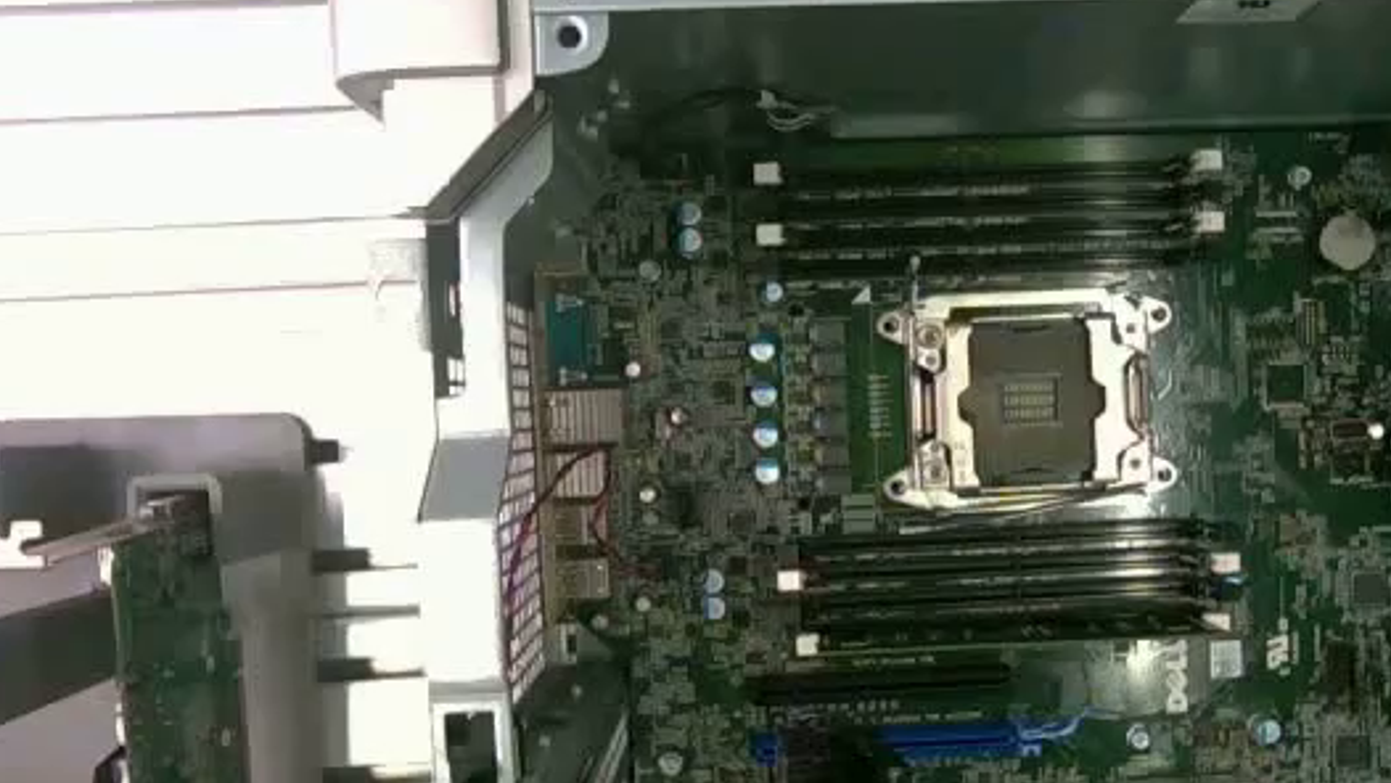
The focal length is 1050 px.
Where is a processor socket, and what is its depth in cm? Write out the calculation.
Location: (1027, 408)
Endpoints: (908, 402), (1145, 394)
Size in the image = sqrt((1145 - 908)**2 + (402 - 394)**2) = 237 px
Physical size ~ 8.2 cm
Distance from the camera = focal length * physical size / size in the image = 1050 * 8.2 / 237 = 36.3 cm
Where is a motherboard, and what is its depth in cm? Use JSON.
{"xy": [990, 456], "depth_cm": 35.9}
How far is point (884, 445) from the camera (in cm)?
35.9
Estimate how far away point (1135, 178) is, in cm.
35.6
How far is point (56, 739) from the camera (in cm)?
36.9
